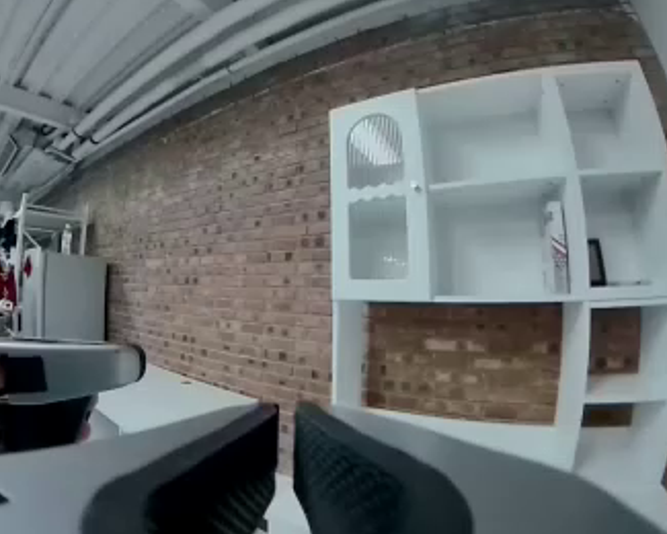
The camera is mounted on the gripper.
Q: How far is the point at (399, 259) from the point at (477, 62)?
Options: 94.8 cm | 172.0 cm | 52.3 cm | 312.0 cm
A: 94.8 cm
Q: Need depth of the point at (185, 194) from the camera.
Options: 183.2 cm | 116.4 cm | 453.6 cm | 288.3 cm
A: 183.2 cm
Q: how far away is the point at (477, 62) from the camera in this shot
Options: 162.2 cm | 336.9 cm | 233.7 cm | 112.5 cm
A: 112.5 cm
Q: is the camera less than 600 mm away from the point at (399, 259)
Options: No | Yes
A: No
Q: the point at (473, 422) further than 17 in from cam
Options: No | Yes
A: Yes
